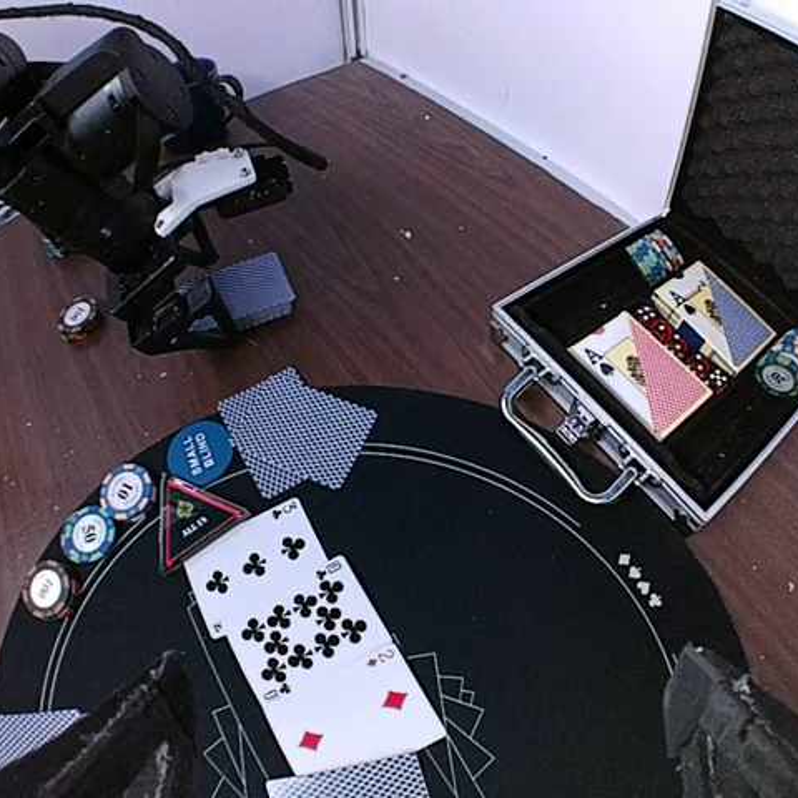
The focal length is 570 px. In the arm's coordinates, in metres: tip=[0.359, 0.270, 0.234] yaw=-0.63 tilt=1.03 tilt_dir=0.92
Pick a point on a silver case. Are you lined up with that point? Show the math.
Silver case: at (587, 419)
Spot straight below the gripper: (426, 727)
Error right in the picture ≈ 0.104 m
Error up in the picture ≈ 0.178 m
Picture right, in the arm's axes = (cos(yaw), sin(yaw)) = (cos(-0.63), sin(-0.63)) = (0.808, -0.589)
Picture up, in the arm's axes = (-sin(yaw), cos(yaw)) = (0.589, 0.808)
Move = error right × picture right + error up × picture up = 0.104 × (0.808, -0.589) + 0.178 × (0.589, 0.808) = (0.189, 0.083) m
Goal = tip + move = (0.359, 0.270) + (0.189, 0.083) = (0.548, 0.353) m
Distance to move = √(0.189² + 0.083²) = 0.206 m
Lined up (within 0.02 m)? 0.206 ≥ 0.02, so no
